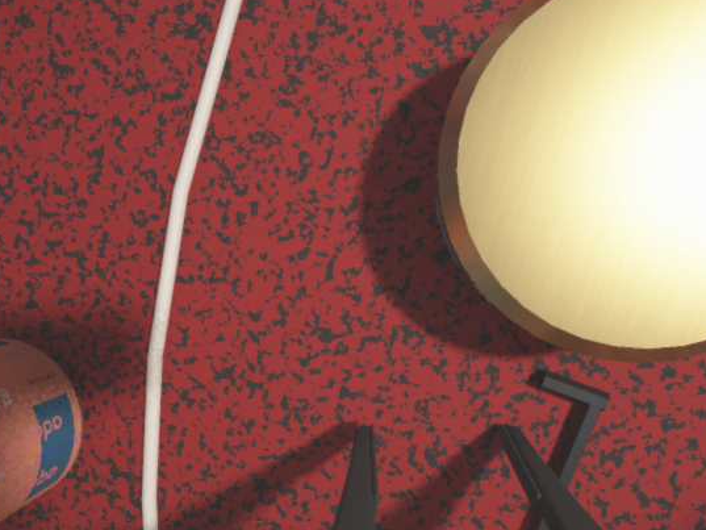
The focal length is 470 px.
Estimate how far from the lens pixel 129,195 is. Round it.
about 15 centimetres
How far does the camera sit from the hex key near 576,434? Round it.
about 13 centimetres
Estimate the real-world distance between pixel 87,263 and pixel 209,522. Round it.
about 9 centimetres
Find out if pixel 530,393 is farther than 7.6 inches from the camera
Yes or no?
no
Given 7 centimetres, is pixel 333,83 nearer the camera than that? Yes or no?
no
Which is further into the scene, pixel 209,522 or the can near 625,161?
pixel 209,522
